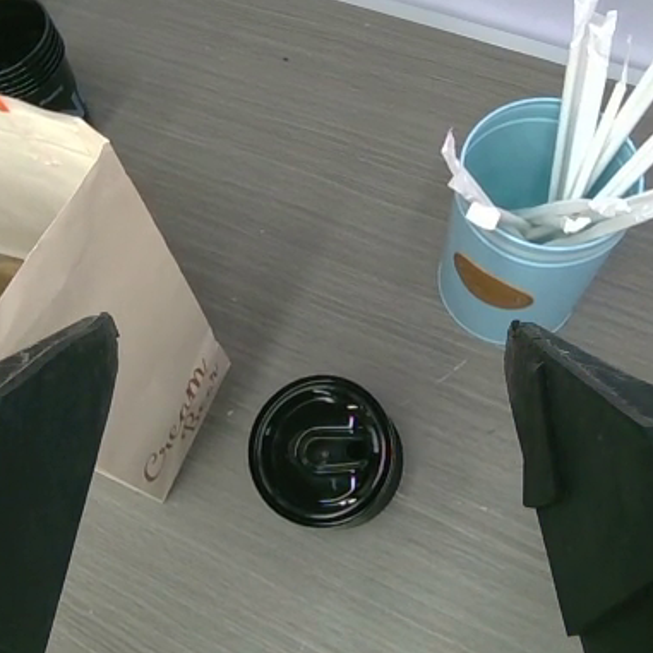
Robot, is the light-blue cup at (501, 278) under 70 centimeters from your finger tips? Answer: yes
